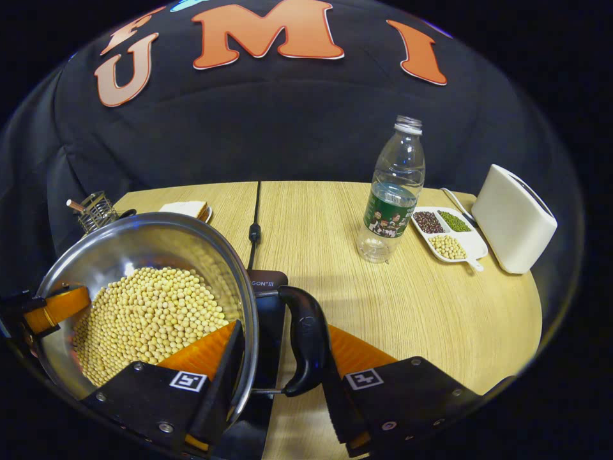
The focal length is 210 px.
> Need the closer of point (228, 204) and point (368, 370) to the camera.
point (368, 370)
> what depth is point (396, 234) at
25.6 cm
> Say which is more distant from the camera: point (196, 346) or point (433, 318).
point (433, 318)
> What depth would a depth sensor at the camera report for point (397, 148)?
18.9 cm
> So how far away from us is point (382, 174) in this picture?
21.7 cm
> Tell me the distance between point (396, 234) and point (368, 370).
22.0 cm
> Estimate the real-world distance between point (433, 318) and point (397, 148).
25.5 cm
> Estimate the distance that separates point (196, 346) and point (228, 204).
36.5 cm
